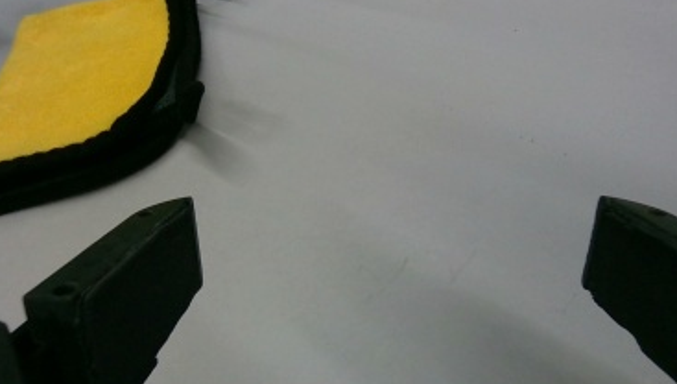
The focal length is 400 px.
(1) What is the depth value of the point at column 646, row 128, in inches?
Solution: It's about 6.6 inches away.
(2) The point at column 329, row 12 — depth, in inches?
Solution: Estimated at 11.3 inches.
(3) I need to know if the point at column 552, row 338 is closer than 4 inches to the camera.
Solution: No
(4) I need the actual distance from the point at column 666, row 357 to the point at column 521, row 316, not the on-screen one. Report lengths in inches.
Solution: 2.5 inches or so.
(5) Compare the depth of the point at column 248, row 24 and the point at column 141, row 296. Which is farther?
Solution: The more distant is the point at column 248, row 24.
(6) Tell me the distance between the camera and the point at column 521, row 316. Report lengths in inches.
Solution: That's 5.2 inches.
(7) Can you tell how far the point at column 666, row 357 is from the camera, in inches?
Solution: Looks like 2.8 inches.
